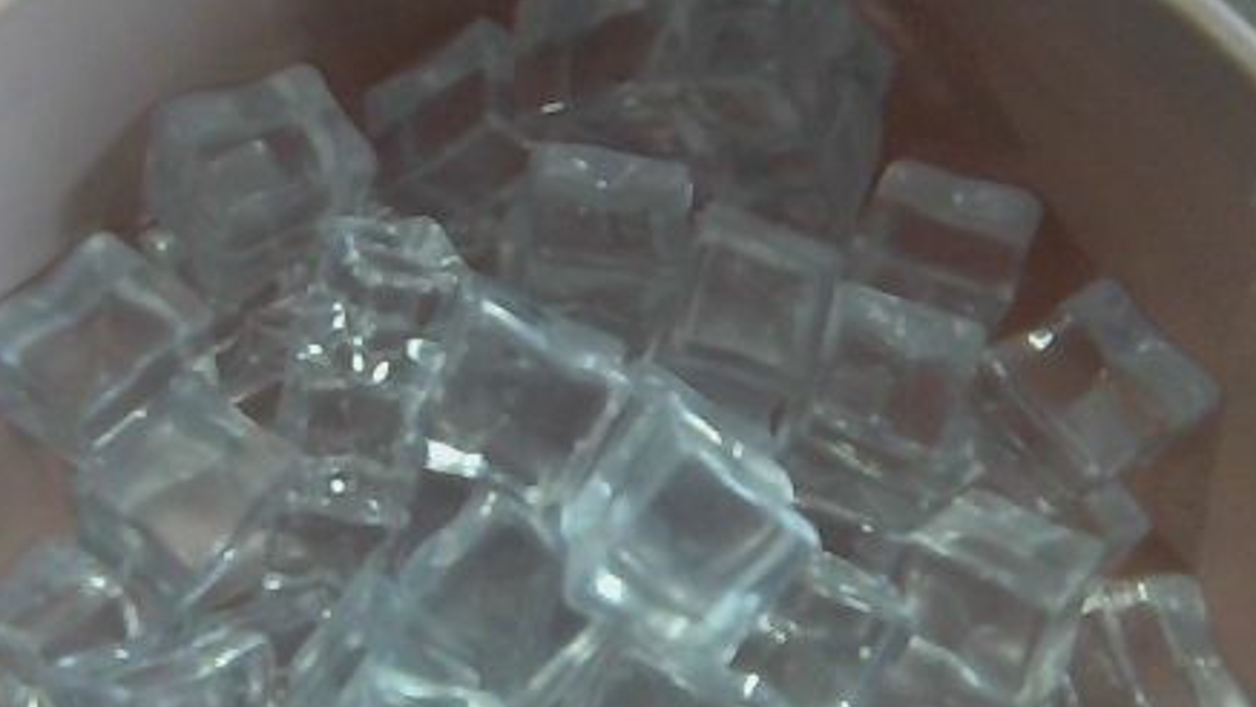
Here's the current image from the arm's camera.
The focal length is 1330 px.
The ice located at <93, 337> is roughly 1.1 in across.
